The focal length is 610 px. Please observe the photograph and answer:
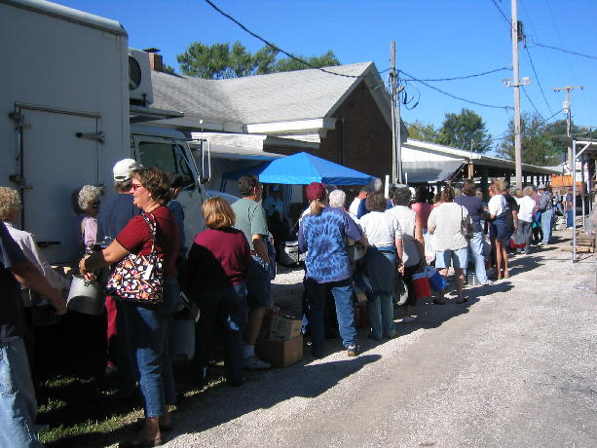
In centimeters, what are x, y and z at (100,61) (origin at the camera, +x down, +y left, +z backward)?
(-168, 205, -630)

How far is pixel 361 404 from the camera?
17.0 feet

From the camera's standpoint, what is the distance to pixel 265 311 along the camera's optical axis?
6.35 m

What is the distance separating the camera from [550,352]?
6.74 metres

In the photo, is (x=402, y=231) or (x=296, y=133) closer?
(x=402, y=231)

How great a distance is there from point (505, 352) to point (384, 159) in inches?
738

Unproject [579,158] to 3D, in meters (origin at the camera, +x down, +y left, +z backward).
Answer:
(-1.77, -7.60, -16.43)

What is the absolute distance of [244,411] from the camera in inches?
200

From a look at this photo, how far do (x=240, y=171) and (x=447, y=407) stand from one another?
10259 millimetres

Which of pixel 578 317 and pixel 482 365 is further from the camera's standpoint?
pixel 578 317

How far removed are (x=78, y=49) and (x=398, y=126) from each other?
13.7m

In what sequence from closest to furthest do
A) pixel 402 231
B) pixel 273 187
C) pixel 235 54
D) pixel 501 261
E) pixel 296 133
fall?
1. pixel 402 231
2. pixel 501 261
3. pixel 273 187
4. pixel 296 133
5. pixel 235 54

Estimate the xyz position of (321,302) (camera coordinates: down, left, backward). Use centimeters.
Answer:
(85, -25, -662)

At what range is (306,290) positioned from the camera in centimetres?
685

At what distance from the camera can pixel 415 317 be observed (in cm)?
859

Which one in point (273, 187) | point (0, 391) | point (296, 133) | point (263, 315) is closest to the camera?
point (0, 391)

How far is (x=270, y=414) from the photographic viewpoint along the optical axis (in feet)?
16.4

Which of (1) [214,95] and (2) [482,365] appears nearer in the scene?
(2) [482,365]

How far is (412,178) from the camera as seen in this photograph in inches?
938

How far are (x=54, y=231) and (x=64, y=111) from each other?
1170 mm

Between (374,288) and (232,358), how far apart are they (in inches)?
89.4

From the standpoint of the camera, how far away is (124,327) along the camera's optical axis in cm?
445

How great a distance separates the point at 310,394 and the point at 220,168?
10284mm
